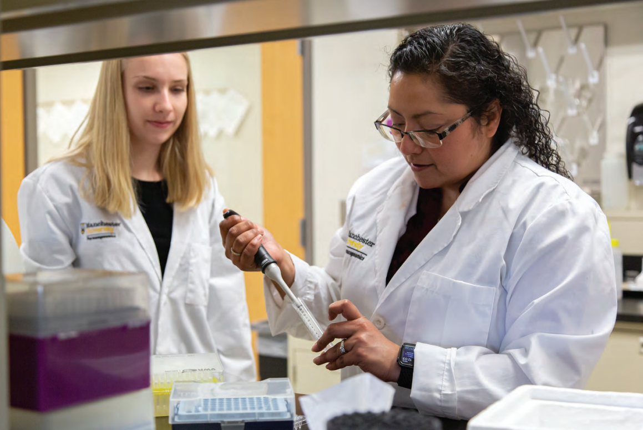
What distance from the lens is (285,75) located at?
3.82 meters

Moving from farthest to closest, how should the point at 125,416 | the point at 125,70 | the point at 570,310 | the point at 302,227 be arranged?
the point at 302,227 > the point at 125,70 > the point at 570,310 > the point at 125,416

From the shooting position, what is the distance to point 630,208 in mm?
3369

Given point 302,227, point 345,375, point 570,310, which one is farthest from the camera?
point 302,227

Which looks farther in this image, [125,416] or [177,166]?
[177,166]

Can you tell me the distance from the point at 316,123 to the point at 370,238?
2.40 m

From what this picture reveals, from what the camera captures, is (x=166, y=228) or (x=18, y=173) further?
(x=18, y=173)

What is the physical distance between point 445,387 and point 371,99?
278cm

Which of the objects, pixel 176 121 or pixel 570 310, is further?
pixel 176 121

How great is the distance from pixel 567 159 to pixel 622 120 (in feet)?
1.11

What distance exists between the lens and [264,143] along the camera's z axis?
12.5 ft

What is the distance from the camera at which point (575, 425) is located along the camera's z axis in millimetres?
850

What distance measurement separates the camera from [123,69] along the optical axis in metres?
1.97

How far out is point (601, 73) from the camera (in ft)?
11.2

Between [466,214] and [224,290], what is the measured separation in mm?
1018

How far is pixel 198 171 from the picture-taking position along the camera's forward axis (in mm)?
2092

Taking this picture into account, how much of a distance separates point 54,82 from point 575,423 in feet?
13.5

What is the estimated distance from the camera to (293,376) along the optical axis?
326cm

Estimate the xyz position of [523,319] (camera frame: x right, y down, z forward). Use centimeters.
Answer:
(38, 20, 119)

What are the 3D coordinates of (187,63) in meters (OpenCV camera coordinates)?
(-0.44, -0.49, 2.05)

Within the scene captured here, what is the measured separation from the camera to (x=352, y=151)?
12.3 feet

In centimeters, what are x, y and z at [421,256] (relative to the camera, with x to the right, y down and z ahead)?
(22, 9, 137)

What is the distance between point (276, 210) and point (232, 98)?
73cm
